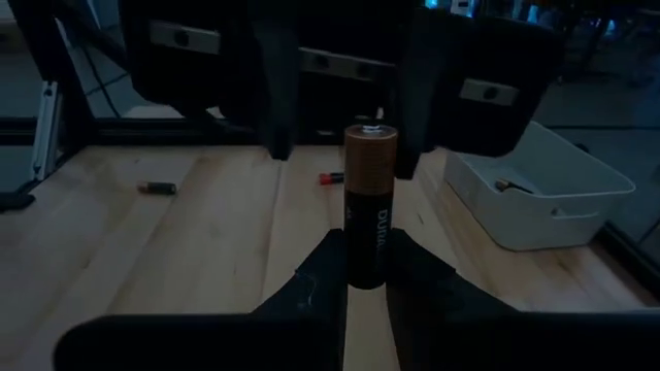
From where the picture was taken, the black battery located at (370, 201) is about 9 cm away.
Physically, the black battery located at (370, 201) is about 5 cm in length.
